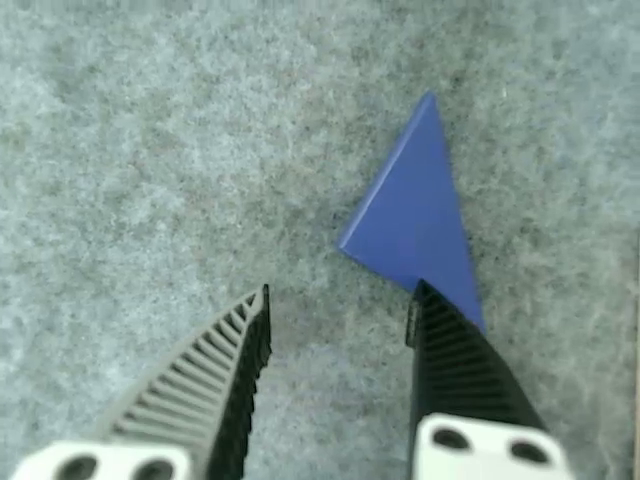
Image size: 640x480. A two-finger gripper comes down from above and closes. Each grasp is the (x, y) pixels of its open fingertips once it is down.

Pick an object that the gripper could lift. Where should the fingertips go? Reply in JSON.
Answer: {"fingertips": [[299, 252], [489, 198]]}

